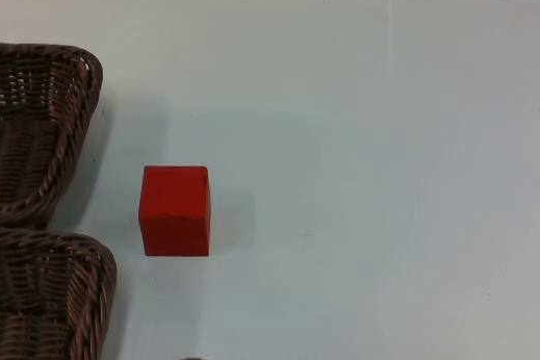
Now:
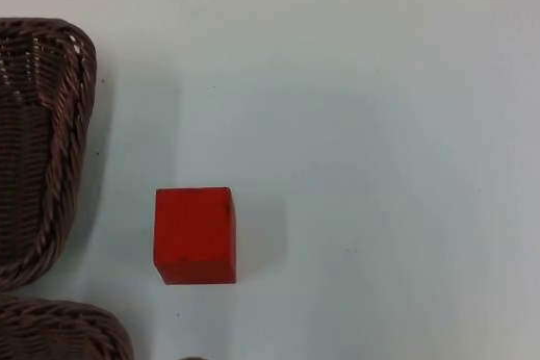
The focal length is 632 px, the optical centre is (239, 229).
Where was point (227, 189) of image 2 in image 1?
[205, 168]
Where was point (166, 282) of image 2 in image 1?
[147, 252]
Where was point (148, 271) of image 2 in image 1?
[130, 242]
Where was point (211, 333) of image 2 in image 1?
[184, 293]
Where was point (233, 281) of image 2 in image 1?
[206, 253]
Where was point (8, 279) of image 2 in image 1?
[11, 213]
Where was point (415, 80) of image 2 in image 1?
[363, 121]
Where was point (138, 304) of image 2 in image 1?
[120, 269]
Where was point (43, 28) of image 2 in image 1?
[61, 50]
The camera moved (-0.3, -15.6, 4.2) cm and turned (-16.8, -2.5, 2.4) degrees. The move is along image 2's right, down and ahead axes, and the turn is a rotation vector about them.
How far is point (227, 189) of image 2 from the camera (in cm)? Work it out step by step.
Match in image 1: (205, 168)
Lens distortion: small
Without the rotation = (205, 168) rotated by (16.8, 2.5, -2.4) degrees = (224, -29)
Disparity in y = -29 - 189 = -218 px
Pixels from centre = -29 - 229 = -258 px
Depth = (focal length · move down - pixels from centre · move ahead) / disparity = (632 · (-15.6) - (-258) · 4.2) / (-218) = (-9859.2 - (-1083.6)) / (-218) = -8775.6 / (-218) = 40.3 cm
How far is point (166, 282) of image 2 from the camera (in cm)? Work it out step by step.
Match in image 1: (147, 252)
Lens distortion: small
Without the rotation = (147, 252) rotated by (16.8, 2.5, -2.4) degrees = (170, 67)
Disparity in y = 67 - 282 = -215 px
Pixels from centre = 67 - 229 = -162 px
Depth = (focal length · move down - pixels from centre · move ahead) / disparity = (632 · (-15.6) - (-162) · 4.2) / (-215) = (-9859.2 - (-680.4)) / (-215) = -9178.8 / (-215) = 42.7 cm
